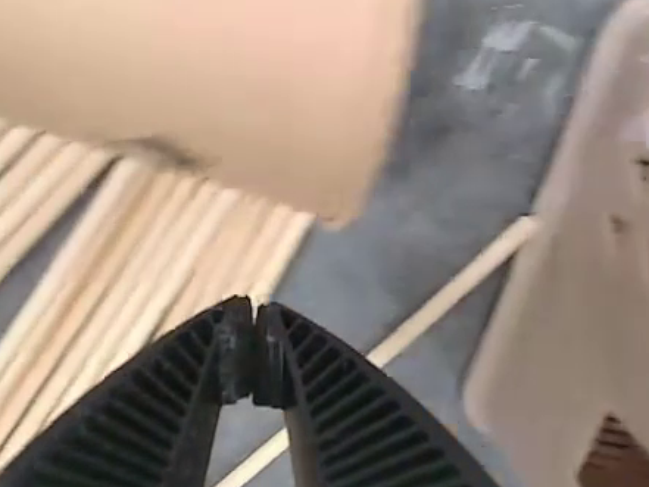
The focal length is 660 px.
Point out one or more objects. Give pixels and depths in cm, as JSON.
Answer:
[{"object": "basket", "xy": [646, 272], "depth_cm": 15.2}, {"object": "cup", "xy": [133, 6], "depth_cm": 10.3}]

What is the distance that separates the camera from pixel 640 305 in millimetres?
153

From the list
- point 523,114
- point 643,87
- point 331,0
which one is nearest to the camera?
point 331,0

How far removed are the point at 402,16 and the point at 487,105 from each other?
9.0 cm

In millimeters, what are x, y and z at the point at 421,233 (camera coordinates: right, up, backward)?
(29, 3, -199)

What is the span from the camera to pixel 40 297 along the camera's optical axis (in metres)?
0.186

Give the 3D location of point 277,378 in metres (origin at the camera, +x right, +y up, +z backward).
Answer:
(-0.008, -0.024, -0.119)

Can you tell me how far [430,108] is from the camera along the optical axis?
185 millimetres

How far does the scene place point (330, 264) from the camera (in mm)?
198

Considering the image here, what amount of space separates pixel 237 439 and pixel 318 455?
0.130 metres

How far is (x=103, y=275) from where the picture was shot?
0.189 metres

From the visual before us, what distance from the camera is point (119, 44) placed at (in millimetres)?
106

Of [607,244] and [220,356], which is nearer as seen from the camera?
[220,356]

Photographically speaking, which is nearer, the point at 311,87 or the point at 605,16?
the point at 311,87

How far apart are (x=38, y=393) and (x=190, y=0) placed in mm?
141

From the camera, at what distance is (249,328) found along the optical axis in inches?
5.05

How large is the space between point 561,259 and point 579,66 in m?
0.054

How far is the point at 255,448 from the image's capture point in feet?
0.718
